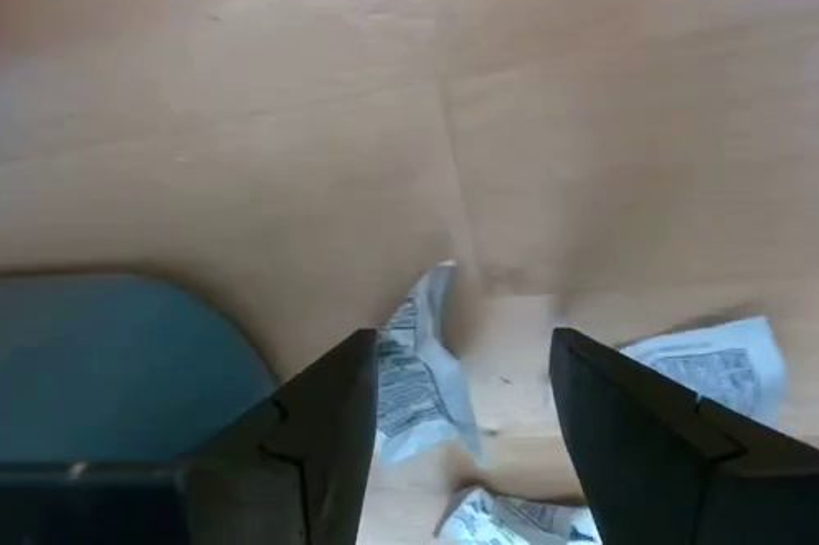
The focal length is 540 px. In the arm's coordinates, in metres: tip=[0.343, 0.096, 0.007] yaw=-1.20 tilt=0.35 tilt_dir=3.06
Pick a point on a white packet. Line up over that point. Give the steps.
White packet: pixel (425, 397)
Going straight down, the gripper lands at: (465, 318)
Gap right in the picture: about -0.008 m
Gap up in the picture: about -0.014 m
Picture right, in the arm's axes = (cos(yaw), sin(yaw)) = (cos(-1.20), sin(-1.20)) = (0.362, -0.932)
Picture up, in the arm's axes = (-sin(yaw), cos(yaw)) = (0.932, 0.362)
Move = gap right * picture right + gap up * picture up = -0.008 * (0.362, -0.932) + (-0.014) * (0.932, 0.362) = (-0.016, 0.002) m
New position = tip + move = (0.343, 0.096) + (-0.016, 0.002) = (0.327, 0.098) m
Length of the move = sqrt((-0.016)^2 + 0.002^2) = 0.016 m
Lined up to begin with (within 0.02 m)? 0.016 < 0.02, so yes
